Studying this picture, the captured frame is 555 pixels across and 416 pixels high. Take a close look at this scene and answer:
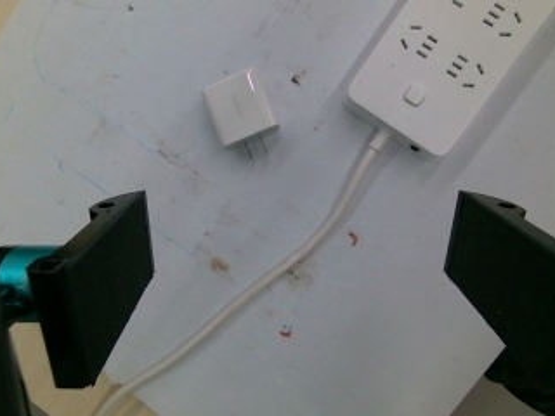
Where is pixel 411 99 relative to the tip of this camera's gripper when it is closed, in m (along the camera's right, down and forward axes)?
(0.089, -0.085, 0.156)

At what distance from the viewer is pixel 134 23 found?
316mm

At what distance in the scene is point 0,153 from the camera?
33.0cm

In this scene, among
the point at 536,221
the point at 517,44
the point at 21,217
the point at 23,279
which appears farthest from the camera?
the point at 21,217

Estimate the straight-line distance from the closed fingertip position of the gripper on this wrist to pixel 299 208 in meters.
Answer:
0.196

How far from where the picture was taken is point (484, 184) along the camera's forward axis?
11.71 inches

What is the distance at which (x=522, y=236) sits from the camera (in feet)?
0.266

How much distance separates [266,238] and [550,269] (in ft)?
0.810

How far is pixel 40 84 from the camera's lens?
0.325m

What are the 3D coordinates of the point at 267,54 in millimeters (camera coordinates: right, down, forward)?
(-8, -126, 307)

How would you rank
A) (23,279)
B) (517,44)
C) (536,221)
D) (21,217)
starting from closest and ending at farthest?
(23,279) → (517,44) → (536,221) → (21,217)

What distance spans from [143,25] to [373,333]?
322 mm

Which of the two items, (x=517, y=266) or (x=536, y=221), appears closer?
(x=517, y=266)

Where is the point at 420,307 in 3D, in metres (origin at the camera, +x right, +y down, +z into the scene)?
(0.114, 0.080, 0.305)

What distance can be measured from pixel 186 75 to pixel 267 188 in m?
0.117

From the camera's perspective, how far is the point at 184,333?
0.321 metres

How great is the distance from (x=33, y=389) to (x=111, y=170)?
21.4 centimetres

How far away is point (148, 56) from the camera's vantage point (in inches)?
12.44

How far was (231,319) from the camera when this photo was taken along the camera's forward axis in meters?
0.317

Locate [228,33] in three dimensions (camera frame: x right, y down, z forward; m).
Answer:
(-0.041, -0.144, 0.310)

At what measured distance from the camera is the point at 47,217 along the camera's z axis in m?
0.328

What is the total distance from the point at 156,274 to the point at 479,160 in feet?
0.915

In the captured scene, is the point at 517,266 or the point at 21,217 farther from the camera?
the point at 21,217

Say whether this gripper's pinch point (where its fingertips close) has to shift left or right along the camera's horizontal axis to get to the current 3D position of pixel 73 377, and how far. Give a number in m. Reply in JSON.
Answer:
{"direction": "left", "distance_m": 0.046}

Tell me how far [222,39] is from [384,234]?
0.683 feet

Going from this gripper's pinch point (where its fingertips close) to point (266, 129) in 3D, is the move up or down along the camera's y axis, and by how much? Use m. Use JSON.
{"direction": "up", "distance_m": 0.067}

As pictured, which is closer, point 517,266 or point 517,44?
point 517,266
